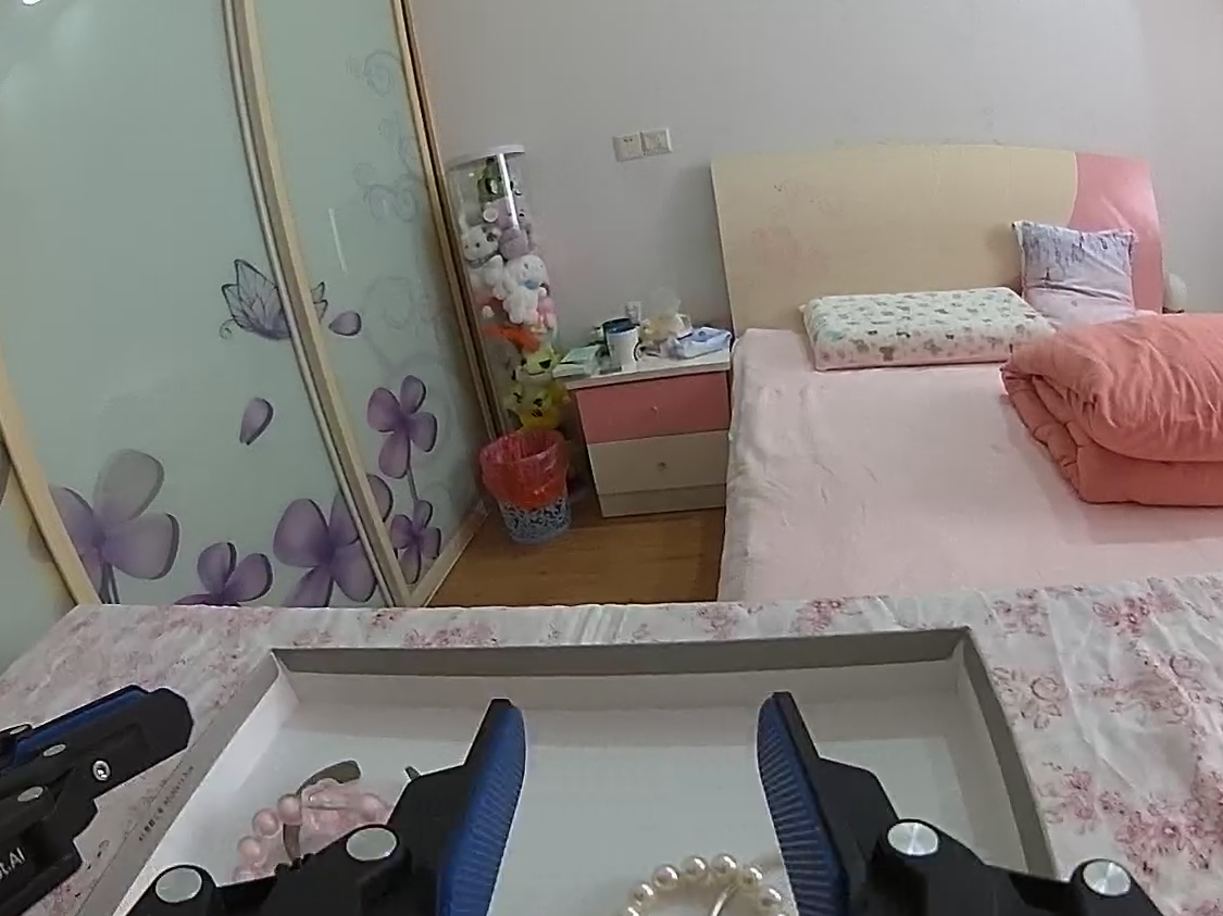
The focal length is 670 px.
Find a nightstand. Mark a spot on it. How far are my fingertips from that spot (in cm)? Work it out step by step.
Where the fingertips would meet: pixel (648, 730), depth ≈ 12.9 cm
Nightstand: pixel (652, 419), depth ≈ 191.5 cm
Ahead = object depth - fingertip depth = 191.5 - 12.9 = 178.6 cm
Right of the fingertips ≈ 2.7 cm
Down from the fingertips ≈ -39.6 cm
Distance = √(ahead² + right² + down²) = √(178.6² + 2.7² + (-39.6)²) = 183.0 cm
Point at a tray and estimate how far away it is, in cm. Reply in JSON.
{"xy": [640, 733], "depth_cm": 26.8}
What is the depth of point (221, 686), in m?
0.347
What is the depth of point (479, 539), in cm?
212.8
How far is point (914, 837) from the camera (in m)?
0.075
